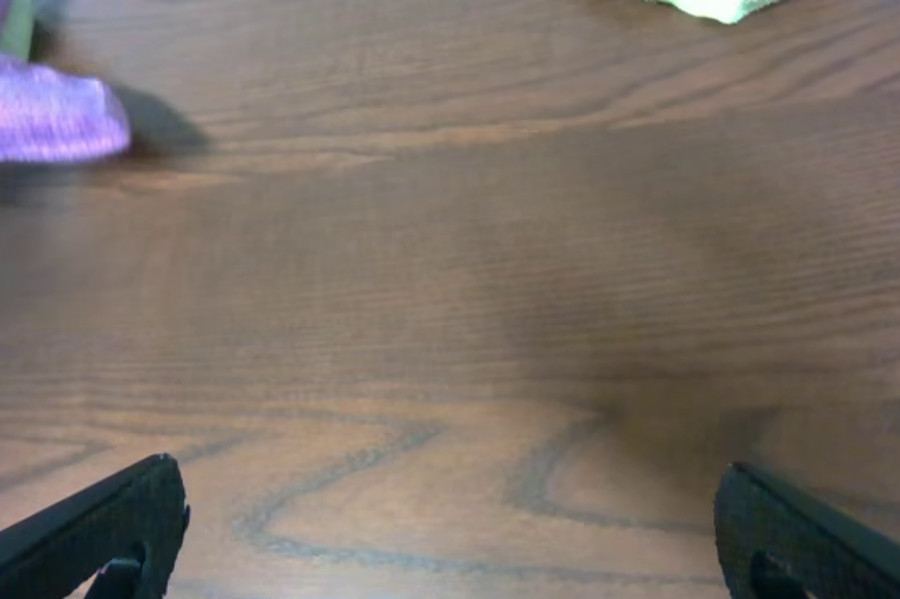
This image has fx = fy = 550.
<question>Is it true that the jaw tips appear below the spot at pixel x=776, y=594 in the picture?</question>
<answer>No.</answer>
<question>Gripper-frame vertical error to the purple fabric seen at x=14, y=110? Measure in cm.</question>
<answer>It's 4.0 cm up in the gripper's frame.</answer>
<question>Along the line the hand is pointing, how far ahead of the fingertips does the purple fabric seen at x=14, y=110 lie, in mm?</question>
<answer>Around 279 mm to go.</answer>
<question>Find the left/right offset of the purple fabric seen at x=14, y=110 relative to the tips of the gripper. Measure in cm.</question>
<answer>26.6 cm to the left, approximately.</answer>
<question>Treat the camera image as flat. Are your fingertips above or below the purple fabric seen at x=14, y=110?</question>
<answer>In the camera image, the fingertips are below the purple fabric seen at x=14, y=110.</answer>
